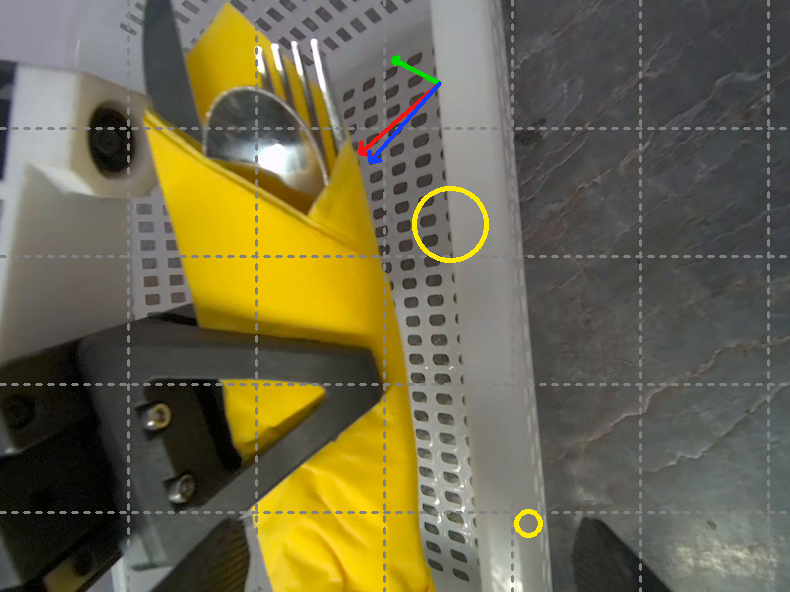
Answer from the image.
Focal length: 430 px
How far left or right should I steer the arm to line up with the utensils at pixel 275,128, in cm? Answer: Roughly 3.4 cm left.
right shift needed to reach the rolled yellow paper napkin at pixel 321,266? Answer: no
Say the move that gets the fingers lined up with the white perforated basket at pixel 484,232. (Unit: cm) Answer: Go 1.8 cm right and 5.8 cm up.
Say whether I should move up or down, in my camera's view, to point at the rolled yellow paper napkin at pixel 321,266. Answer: Shift up, then it points at the rolled yellow paper napkin at pixel 321,266.
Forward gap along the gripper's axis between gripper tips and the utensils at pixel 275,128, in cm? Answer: Approximately 6.0 cm.
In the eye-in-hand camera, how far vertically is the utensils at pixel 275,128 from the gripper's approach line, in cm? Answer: Estimate: 7.5 cm up.
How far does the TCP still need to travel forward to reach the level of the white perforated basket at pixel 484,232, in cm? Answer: Still 2.7 cm.
